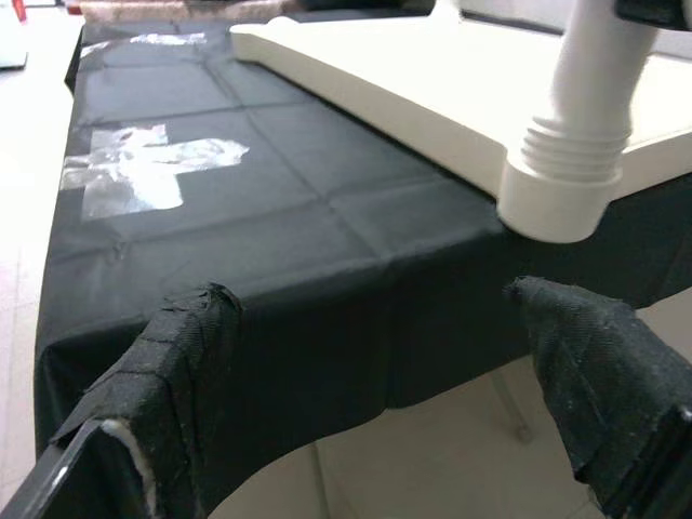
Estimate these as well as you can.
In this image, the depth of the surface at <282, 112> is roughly 41.6 centimetres.
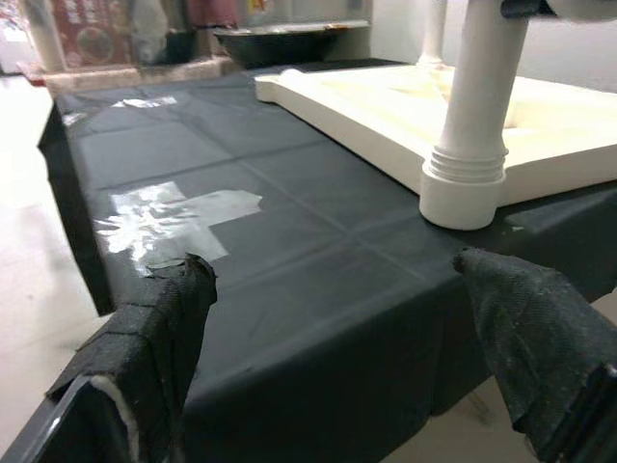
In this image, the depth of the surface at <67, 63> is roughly 106.9 centimetres.
